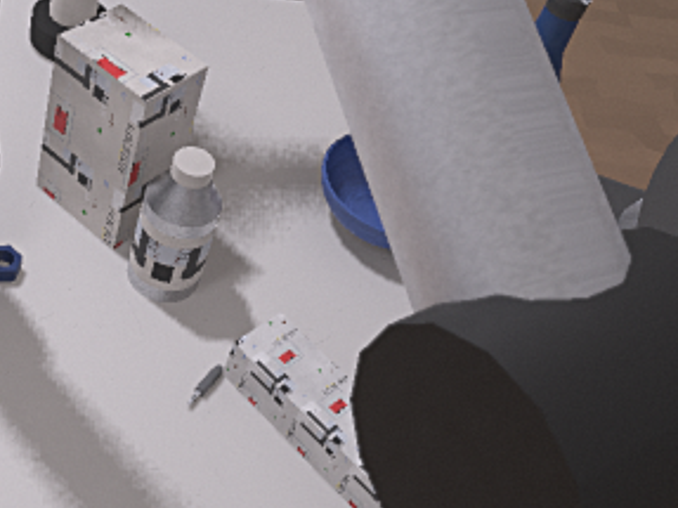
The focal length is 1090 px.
**The box at <114, 119> — depth (millimetres)? Answer in JSON.**
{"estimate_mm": 780}

**Which one is closer to the lens, point <55, 29> or the bottle at <175, 228>, in this image? Answer in JSON.**
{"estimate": "bottle at <175, 228>"}

**When you look at this photo, can you tell me which of the two, point <428, 86> or point <563, 20>, is positioned farther away from the camera that took it? Answer in JSON.**
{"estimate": "point <563, 20>"}

**Depth of point <107, 95> from the viewer (millimetres)? Answer in JSON.**
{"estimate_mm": 771}

**distance from camera to point <142, 159> (millimetres)? Answer in JSON.**
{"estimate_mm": 802}

**I'd like the distance from the camera to point <116, 138>. Measure in millimetres. Answer in JSON.**
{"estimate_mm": 789}

**what depth is point <90, 150> at
Measure in millimetres. Answer in JSON.**
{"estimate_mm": 814}

